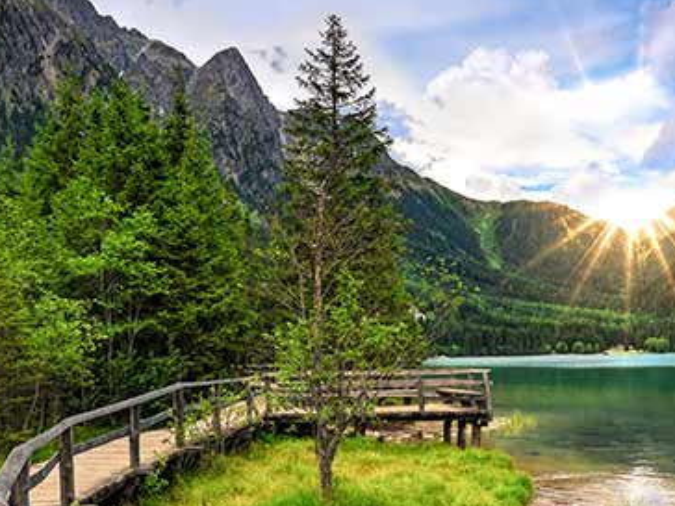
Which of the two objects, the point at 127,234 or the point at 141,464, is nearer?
the point at 141,464

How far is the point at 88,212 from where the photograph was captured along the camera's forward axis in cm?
2280

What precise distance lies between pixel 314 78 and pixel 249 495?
25.5 m

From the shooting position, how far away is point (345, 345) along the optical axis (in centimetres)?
1569

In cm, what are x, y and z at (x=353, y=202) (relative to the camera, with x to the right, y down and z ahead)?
(93, -280, 3880)

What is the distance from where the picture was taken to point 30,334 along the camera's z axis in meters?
19.4

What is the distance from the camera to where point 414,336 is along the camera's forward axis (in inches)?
620

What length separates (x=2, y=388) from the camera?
1864 centimetres

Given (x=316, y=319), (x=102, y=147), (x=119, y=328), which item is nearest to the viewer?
(x=316, y=319)

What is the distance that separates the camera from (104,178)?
26.3 meters

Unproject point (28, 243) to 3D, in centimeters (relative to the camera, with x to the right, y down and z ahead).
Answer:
(-1018, -27, 2318)

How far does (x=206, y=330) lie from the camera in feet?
94.9

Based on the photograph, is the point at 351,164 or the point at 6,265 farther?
the point at 351,164

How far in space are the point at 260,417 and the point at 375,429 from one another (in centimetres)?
703

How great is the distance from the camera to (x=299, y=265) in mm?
15208

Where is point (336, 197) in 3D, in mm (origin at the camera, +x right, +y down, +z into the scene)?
(-13, -2967, 37044)

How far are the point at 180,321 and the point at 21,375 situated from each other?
23.0 feet

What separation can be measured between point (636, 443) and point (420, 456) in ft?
57.5

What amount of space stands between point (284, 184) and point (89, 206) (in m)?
15.4

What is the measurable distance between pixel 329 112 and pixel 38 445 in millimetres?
29342

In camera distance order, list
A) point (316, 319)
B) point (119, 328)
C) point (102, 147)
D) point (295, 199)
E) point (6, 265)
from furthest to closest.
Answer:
point (295, 199)
point (102, 147)
point (119, 328)
point (6, 265)
point (316, 319)

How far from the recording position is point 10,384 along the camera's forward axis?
18.8 metres

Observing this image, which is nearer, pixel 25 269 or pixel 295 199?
pixel 25 269
